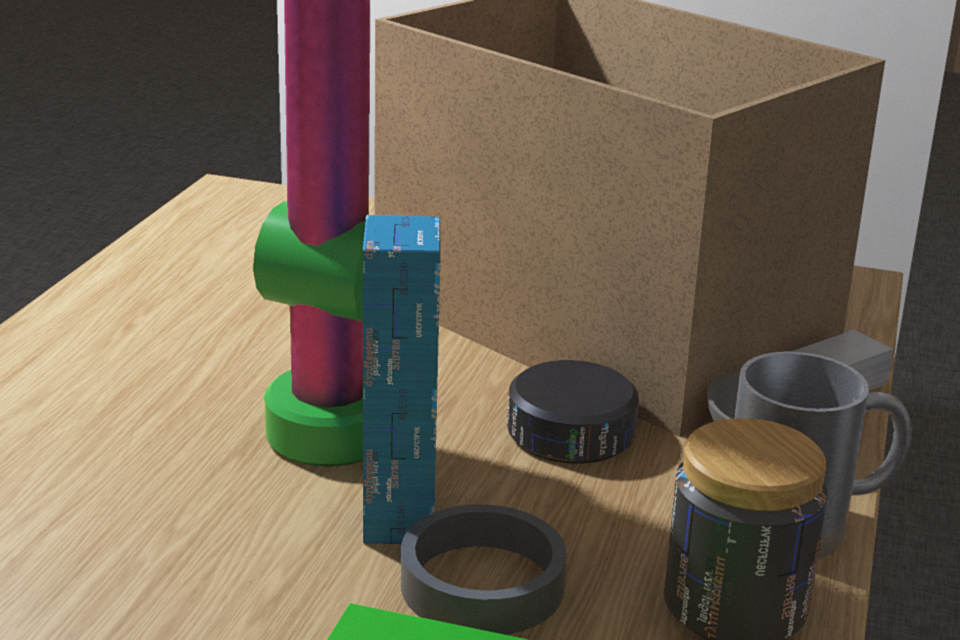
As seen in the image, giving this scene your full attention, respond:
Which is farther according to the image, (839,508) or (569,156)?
(569,156)

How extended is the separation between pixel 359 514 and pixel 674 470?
205mm

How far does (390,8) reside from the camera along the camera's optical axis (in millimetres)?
1504

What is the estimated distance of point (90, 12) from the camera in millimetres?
4567

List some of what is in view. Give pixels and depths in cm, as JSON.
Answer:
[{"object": "can", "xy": [572, 411], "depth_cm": 95.0}]

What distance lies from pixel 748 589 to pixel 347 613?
0.679 ft

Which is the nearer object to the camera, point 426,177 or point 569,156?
point 569,156

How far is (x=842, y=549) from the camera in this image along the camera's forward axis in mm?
883

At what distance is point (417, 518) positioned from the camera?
2.836ft

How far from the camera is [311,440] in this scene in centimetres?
93.6

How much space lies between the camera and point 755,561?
766mm

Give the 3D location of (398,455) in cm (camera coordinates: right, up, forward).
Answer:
(-4.6, -7.6, 84.6)

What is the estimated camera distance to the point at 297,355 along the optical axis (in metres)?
0.937

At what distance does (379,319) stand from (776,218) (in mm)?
319

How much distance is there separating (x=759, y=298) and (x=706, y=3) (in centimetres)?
49.0

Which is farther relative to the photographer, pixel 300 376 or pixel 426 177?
pixel 426 177

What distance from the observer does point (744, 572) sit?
77.0cm

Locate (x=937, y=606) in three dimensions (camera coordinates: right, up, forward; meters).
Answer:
(0.603, -0.377, 1.977)
